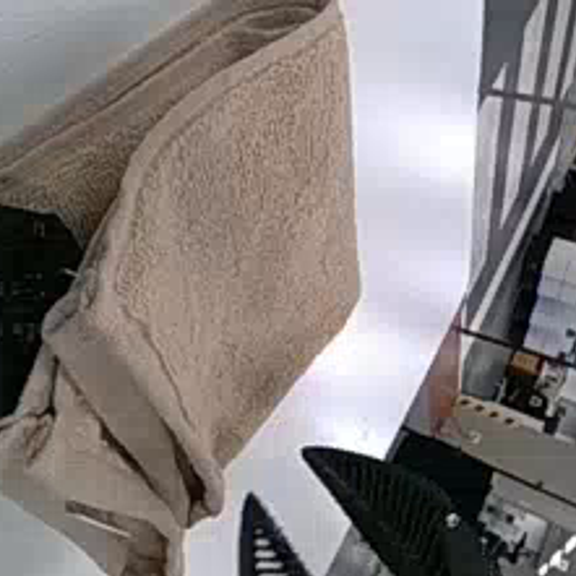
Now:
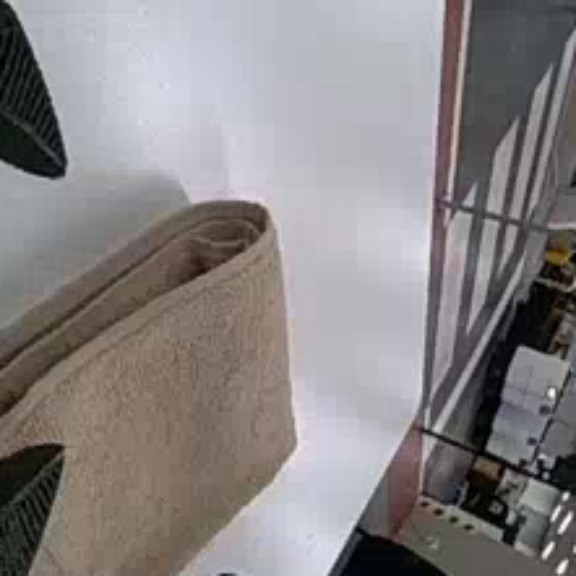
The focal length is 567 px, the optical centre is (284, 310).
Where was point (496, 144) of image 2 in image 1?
[526, 17]
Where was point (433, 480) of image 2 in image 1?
[472, 379]
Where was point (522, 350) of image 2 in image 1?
[558, 242]
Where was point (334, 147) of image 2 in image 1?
out of view
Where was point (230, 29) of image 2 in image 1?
out of view
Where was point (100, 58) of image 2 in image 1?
out of view
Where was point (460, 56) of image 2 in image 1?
out of view
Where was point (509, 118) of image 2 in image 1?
out of view
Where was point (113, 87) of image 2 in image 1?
out of view
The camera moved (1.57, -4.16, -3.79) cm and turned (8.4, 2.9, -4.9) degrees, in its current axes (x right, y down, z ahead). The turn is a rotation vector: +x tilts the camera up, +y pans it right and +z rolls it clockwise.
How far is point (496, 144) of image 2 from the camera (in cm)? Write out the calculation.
In image 1: (526, 17)
Lens distortion: small
Without the rotation = (526, 17) rotated by (-8.4, -2.9, 4.9) degrees = (499, 138)
Disparity in y = 138 - 144 = -6 px, too small to triangulate
Estimated depth ~ 407.1 cm
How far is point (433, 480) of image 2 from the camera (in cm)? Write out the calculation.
In image 1: (472, 379)
Lens distortion: small
Without the rotation = (472, 379) rotated by (-8.4, -2.9, 4.9) degrees = (436, 479)
Disparity in x = 436 - 433 = 3 px, too small to triangulate
Estimated depth ~ 695.6 cm
